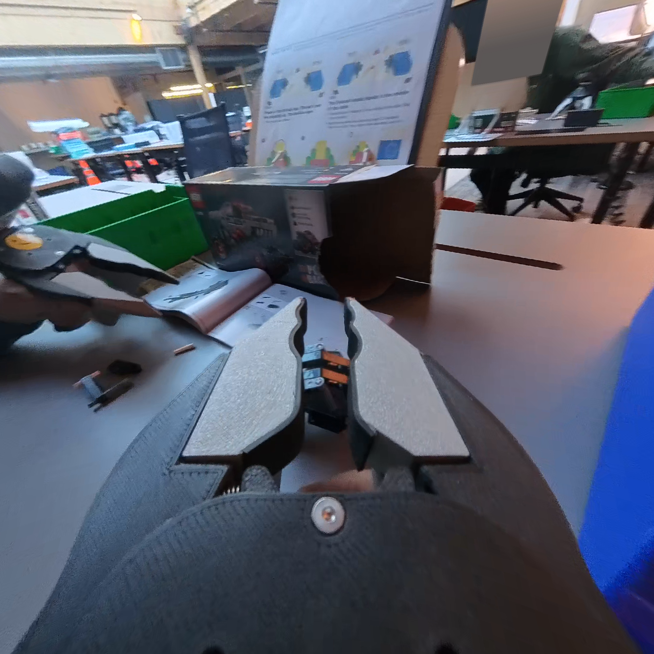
**Question:** how far away is pixel (543, 574) from the camera in this shot
a: 44 mm b: 26 mm c: 122 mm d: 73 mm
**Answer:** a

**Question:** i need the depth for pixel (522, 387)
a: 141 mm b: 86 mm c: 230 mm
**Answer:** c

**Question:** From this vantage point, how far off is pixel (434, 635)?
a: 12 mm b: 21 mm c: 66 mm d: 38 mm
**Answer:** d

**Question:** Find the distance between pixel (397, 433) and the camera.
a: 69 mm b: 110 mm
**Answer:** a

**Question:** Tell me how far it is between pixel (543, 574) and pixel (434, 635).
**Answer:** 21 mm

**Question:** How far is pixel (522, 387) away from pixel (105, 193)?
a: 3325 mm b: 1791 mm
**Answer:** b

**Question:** How far into the scene is pixel (561, 478), counting from the camera?
a: 30 mm b: 98 mm c: 177 mm d: 54 mm
**Answer:** c

**Question:** How far apart, point to point, are pixel (397, 433) and pixel (561, 478)?
a: 186 mm b: 98 mm
**Answer:** a

